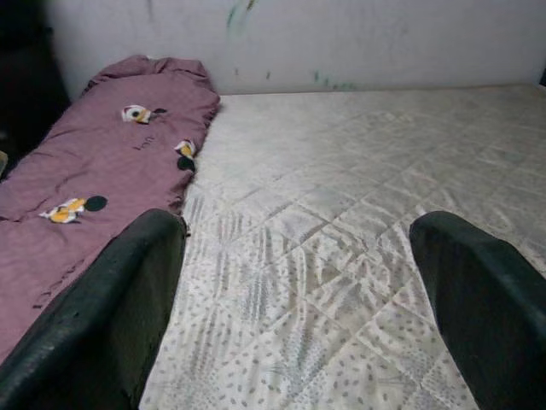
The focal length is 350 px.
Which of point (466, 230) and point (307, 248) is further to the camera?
point (307, 248)

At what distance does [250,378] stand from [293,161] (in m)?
0.57

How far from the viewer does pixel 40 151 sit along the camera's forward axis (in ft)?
3.15

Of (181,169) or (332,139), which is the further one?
(332,139)

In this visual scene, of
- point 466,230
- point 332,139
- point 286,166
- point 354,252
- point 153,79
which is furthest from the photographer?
point 153,79

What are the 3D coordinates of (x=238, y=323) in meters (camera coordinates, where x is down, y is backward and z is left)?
(0.181, -0.522, 0.052)

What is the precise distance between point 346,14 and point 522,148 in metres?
0.72

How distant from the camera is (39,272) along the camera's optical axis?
1.948ft

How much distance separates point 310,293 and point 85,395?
527mm

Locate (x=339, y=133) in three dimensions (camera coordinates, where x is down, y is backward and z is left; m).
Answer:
(-0.206, -1.030, -0.199)

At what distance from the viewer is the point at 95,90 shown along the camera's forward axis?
3.868 ft

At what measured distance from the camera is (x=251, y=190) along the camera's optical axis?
0.81 m

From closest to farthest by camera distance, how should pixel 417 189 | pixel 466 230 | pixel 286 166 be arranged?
1. pixel 466 230
2. pixel 417 189
3. pixel 286 166

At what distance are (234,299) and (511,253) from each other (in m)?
0.52

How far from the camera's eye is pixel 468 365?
78 millimetres

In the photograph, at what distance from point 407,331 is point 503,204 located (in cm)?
41.6

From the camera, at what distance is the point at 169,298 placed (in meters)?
0.09

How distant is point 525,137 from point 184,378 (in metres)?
1.05

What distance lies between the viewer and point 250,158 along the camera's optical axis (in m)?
0.93

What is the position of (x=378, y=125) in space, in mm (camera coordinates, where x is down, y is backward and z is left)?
(-241, -1071, -327)

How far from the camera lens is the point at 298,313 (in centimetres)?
53.0

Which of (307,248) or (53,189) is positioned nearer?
(307,248)

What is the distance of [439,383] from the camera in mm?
438
